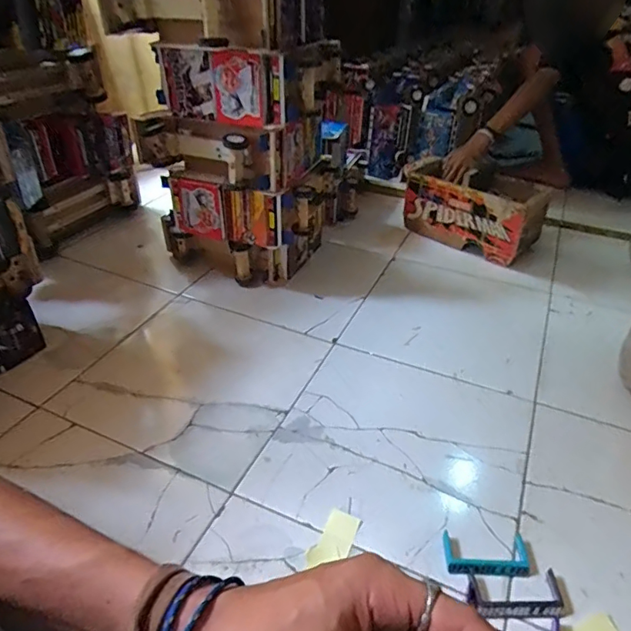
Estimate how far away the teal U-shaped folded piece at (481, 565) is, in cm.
68.0
